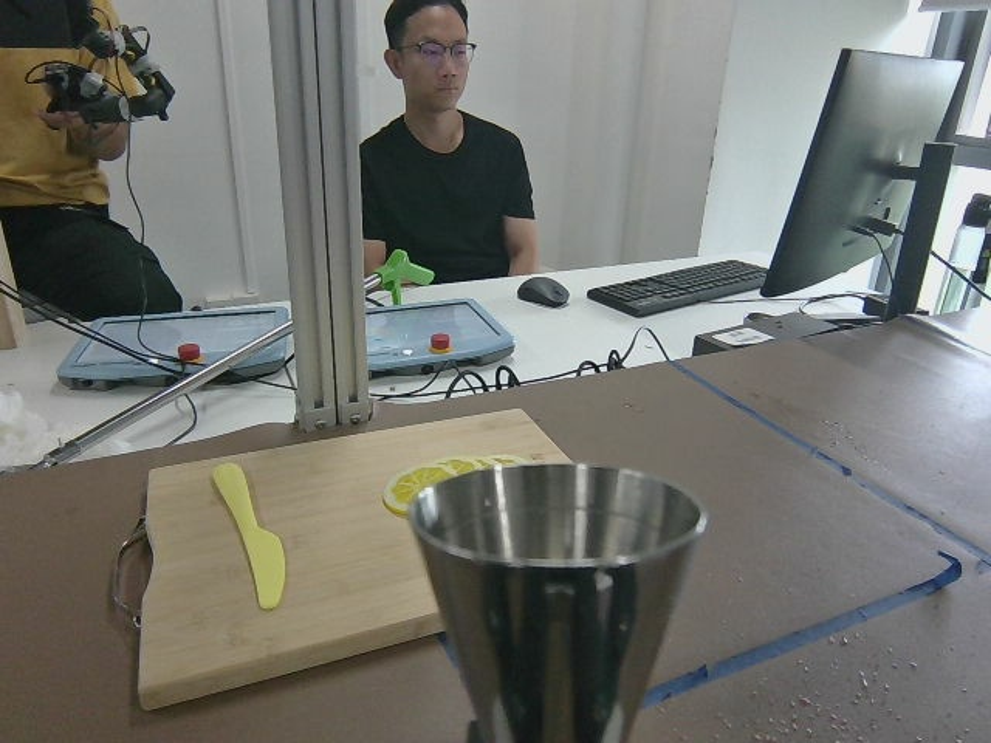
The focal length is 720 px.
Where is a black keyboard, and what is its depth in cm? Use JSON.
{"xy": [661, 293], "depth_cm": 138.4}
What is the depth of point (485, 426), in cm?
66.1
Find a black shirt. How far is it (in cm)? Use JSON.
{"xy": [435, 205], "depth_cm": 170.1}
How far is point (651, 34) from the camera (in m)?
2.43
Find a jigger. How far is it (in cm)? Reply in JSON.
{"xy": [542, 545], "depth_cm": 14.7}
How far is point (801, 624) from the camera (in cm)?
46.5
